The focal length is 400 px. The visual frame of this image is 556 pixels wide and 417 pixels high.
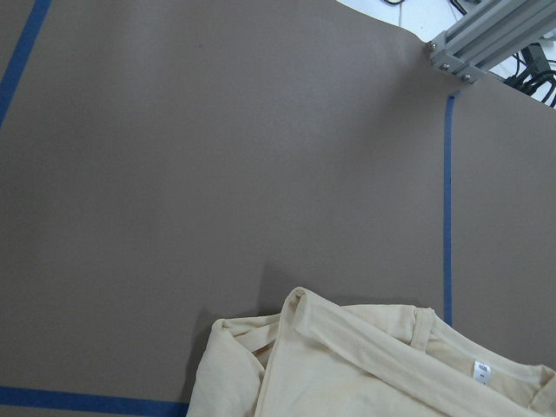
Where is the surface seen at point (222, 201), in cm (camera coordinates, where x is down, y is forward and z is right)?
(-0.7, 32.1, -4.4)

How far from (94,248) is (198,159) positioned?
0.102 metres

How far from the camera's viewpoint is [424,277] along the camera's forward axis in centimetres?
38.4

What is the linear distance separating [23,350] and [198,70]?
24.1 centimetres

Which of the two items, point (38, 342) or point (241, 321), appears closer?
point (38, 342)

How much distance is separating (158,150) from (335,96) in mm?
182

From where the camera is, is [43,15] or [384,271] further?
[384,271]

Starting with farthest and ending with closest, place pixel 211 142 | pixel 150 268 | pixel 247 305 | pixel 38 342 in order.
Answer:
pixel 211 142, pixel 247 305, pixel 150 268, pixel 38 342

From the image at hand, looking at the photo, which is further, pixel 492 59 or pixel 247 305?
pixel 492 59

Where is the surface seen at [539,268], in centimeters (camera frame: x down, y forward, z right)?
(6.5, 45.1, 29.1)

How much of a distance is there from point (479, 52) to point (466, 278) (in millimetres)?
241

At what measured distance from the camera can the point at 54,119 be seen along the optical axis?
0.937 feet

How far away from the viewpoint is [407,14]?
634mm

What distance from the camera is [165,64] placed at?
33.0cm

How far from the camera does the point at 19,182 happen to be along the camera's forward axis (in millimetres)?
267

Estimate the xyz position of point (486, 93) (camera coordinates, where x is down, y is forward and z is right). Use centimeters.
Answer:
(-14.2, 48.8, 25.1)

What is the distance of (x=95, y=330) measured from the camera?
0.264 metres

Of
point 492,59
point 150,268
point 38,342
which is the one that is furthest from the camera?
point 492,59

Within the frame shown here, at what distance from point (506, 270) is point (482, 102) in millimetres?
199

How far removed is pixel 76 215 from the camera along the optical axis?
27.7 cm

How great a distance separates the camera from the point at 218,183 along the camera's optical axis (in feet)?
1.062

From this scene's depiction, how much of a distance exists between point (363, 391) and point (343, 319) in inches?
2.23

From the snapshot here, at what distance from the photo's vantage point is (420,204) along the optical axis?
1.322ft
